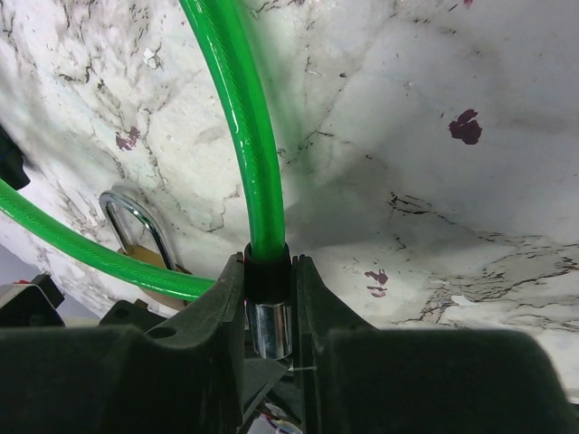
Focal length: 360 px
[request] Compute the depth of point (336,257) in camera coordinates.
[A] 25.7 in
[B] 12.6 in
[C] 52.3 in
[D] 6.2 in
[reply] [D]
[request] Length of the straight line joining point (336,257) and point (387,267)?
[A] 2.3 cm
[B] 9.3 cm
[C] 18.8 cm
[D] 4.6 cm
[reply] [A]
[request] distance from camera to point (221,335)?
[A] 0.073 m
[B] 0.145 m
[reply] [A]
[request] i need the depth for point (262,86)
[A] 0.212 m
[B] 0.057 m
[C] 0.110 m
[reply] [C]
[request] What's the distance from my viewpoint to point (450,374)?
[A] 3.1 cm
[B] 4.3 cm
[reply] [A]
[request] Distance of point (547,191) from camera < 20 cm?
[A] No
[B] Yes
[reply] [B]
